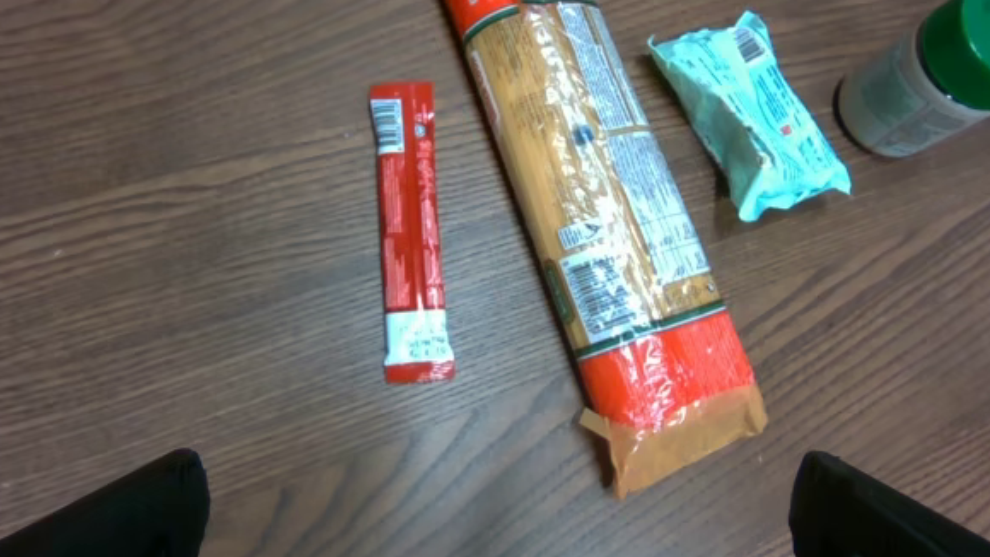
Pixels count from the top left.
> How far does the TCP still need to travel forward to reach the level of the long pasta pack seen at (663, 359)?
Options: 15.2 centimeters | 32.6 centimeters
15.2 centimeters
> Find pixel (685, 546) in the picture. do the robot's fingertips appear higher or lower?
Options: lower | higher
higher
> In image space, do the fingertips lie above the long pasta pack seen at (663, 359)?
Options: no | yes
no
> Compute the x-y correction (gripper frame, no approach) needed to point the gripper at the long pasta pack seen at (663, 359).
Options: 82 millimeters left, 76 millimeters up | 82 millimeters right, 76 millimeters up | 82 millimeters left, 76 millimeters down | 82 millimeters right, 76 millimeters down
82 millimeters right, 76 millimeters down
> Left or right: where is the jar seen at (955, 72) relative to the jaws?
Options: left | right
right
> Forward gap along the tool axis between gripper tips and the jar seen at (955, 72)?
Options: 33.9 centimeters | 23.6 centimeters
23.6 centimeters
